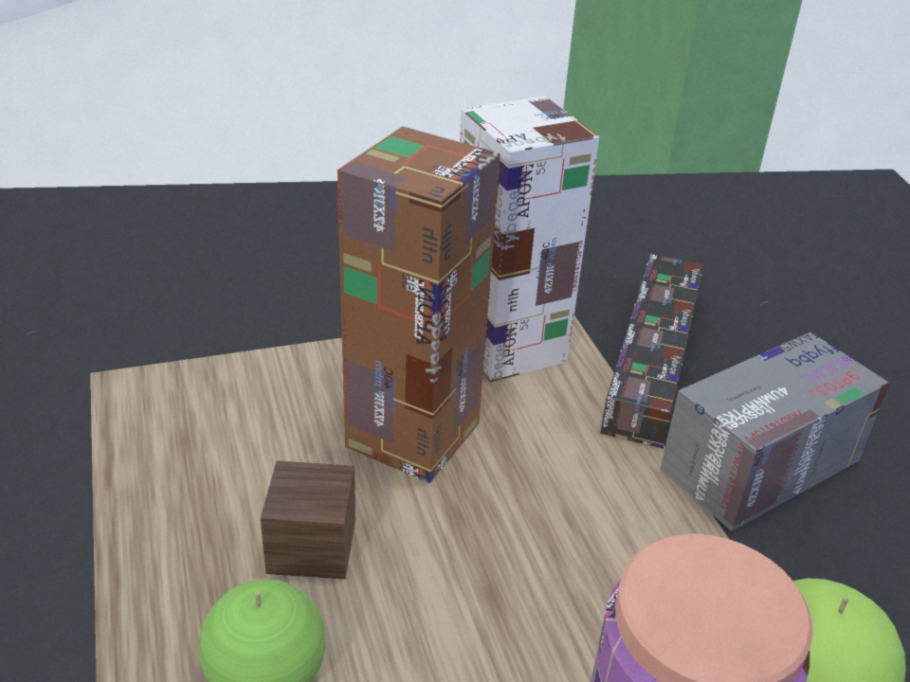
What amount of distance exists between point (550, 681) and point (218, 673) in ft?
0.60

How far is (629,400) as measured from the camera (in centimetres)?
69.8

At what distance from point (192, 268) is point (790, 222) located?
58.5 centimetres

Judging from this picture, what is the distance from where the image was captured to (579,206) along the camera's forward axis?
0.70m

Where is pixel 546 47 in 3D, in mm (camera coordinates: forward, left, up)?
(3540, -328, 1053)

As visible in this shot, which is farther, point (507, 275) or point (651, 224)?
point (651, 224)

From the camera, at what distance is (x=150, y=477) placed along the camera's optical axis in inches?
26.16

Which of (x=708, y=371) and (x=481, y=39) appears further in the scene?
(x=481, y=39)

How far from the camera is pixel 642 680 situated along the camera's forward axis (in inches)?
15.74

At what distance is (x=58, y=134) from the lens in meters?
2.79

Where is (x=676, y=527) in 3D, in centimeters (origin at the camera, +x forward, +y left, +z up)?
(65.0, -14.6, -12.3)

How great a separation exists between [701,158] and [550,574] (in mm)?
1116

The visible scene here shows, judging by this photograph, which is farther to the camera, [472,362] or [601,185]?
[601,185]

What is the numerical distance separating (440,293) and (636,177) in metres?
0.54

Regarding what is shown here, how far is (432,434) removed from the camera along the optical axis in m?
0.65

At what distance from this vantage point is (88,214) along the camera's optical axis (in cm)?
94.4

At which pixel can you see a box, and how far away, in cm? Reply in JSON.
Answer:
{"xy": [771, 427], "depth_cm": 62.3}

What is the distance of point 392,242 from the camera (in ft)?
1.89
